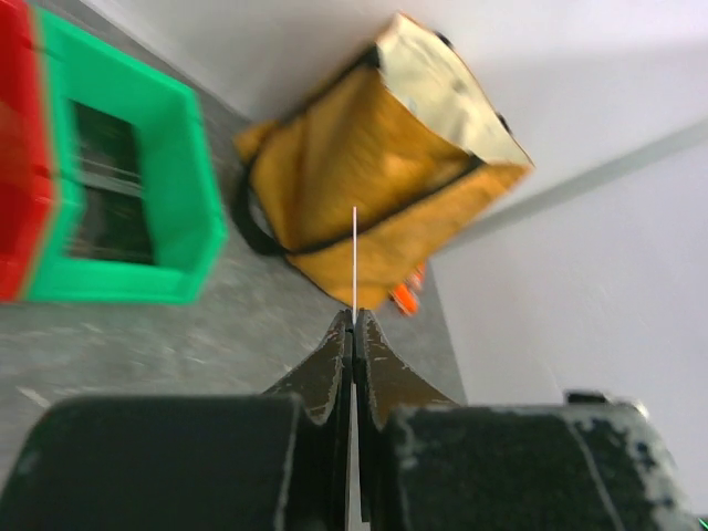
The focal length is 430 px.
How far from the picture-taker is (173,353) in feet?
1.151

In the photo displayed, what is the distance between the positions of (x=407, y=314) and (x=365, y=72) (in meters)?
0.457

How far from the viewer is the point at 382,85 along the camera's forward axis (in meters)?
0.362

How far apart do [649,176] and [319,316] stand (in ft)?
2.333

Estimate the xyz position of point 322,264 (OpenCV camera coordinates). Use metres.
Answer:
(-0.045, -0.002, 0.516)

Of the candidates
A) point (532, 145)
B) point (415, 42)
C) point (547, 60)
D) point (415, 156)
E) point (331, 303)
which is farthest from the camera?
point (532, 145)

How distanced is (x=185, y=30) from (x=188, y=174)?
0.240m

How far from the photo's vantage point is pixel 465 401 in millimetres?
856

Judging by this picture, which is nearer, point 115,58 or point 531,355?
point 115,58

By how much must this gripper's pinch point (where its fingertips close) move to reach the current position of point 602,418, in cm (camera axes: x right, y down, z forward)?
(2.0, -0.8, -11.6)

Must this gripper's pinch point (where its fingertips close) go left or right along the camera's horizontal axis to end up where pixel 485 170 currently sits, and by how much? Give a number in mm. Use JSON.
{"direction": "right", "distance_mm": 133}

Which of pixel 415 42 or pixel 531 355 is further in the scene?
pixel 531 355

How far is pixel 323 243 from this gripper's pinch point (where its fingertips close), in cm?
33.3

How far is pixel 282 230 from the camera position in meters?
0.509

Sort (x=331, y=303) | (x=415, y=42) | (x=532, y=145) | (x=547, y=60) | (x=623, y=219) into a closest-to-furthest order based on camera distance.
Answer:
(x=415, y=42) → (x=331, y=303) → (x=547, y=60) → (x=532, y=145) → (x=623, y=219)

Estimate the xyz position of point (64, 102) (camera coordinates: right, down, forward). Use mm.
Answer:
(-181, -101, 262)

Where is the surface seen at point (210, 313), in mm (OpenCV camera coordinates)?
(-138, 43, 399)

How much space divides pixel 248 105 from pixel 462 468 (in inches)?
24.69

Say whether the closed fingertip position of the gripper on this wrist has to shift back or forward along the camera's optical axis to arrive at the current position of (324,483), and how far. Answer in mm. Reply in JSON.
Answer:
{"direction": "back", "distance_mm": 91}

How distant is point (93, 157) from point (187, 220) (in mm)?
86

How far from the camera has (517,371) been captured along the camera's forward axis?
2.798 ft

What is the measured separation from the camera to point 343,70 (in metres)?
0.390

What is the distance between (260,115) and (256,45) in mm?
104

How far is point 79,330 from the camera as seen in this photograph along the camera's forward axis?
29.6 centimetres

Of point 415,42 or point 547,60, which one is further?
point 547,60

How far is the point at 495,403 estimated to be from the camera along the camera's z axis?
854mm

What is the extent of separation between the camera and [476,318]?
3.053 ft
